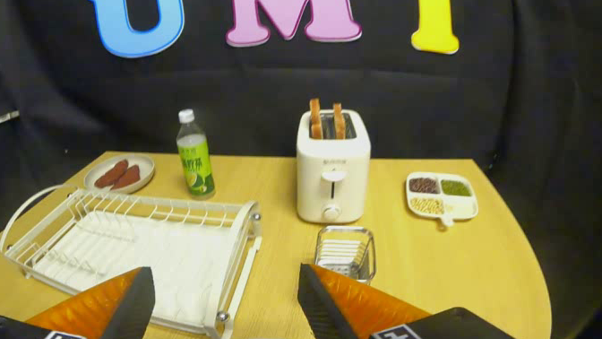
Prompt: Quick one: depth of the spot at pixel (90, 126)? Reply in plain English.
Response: The spot at pixel (90, 126) sits 78.4 cm from the camera.

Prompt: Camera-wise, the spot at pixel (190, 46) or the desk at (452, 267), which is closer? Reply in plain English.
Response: Of the spot at pixel (190, 46) and the desk at (452, 267), the camera is closer to the desk at (452, 267).

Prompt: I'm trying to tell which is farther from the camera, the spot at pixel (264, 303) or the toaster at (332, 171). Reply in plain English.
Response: Of the two, the spot at pixel (264, 303) and the toaster at (332, 171), the farther is the toaster at (332, 171).

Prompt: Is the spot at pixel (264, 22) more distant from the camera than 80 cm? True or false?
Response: false

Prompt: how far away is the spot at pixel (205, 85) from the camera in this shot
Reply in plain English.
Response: In camera coordinates, the spot at pixel (205, 85) has a depth of 72.5 cm.

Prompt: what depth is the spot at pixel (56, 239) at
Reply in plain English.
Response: The camera is separated from the spot at pixel (56, 239) by 41.7 cm.

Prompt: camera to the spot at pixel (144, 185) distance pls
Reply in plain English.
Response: The distance between the lens and the spot at pixel (144, 185) is 62.8 cm.

